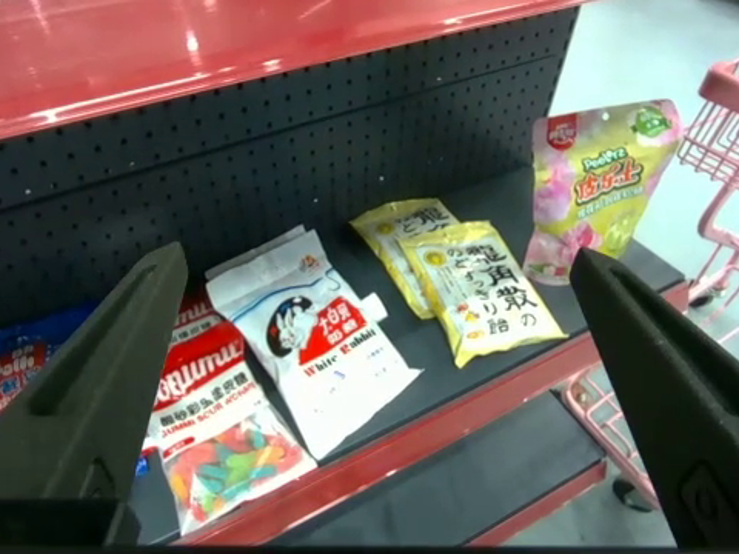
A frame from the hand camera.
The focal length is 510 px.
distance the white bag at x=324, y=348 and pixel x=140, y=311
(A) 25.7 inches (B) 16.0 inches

(B) 16.0 inches

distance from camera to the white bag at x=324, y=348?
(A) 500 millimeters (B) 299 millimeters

(A) 500 millimeters

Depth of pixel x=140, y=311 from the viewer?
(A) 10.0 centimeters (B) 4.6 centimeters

(A) 10.0 centimeters

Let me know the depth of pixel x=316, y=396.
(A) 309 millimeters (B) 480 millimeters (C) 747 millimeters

(B) 480 millimeters

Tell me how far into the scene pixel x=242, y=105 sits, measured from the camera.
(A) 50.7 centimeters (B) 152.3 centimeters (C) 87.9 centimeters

(A) 50.7 centimeters

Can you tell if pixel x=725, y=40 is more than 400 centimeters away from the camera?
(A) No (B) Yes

(A) No

